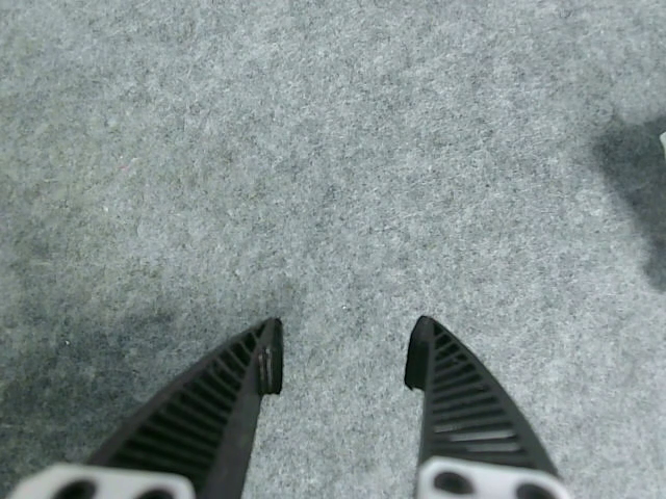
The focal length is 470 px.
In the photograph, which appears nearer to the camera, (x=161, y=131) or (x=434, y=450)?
(x=434, y=450)

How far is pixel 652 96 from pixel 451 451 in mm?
198

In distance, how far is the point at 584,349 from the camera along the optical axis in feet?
0.61

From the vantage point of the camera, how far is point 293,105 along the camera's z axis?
0.678ft

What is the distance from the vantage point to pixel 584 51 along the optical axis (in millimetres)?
209

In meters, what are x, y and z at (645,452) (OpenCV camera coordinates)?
(0.119, 0.078, 0.175)

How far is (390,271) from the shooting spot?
191mm

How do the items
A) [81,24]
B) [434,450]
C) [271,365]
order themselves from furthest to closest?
[81,24], [271,365], [434,450]

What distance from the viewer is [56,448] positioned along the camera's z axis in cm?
18.2

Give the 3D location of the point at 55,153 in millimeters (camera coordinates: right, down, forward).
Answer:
(-117, -39, 205)

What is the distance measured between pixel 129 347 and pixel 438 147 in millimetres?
151

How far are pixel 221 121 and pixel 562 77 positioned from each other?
150mm

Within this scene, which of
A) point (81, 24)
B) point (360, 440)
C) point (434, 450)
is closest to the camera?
point (434, 450)

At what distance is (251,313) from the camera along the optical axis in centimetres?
19.0

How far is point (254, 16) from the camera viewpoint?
21.6 centimetres

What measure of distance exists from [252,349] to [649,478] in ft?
0.53

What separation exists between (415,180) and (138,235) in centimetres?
11.8

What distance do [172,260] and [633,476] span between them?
0.20 m

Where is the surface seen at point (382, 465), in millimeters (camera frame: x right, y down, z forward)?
(21, 83, 178)

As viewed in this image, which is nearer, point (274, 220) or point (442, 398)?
point (442, 398)

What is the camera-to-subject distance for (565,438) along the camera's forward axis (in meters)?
0.18

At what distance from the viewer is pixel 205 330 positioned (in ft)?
0.62

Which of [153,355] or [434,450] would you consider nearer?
[434,450]
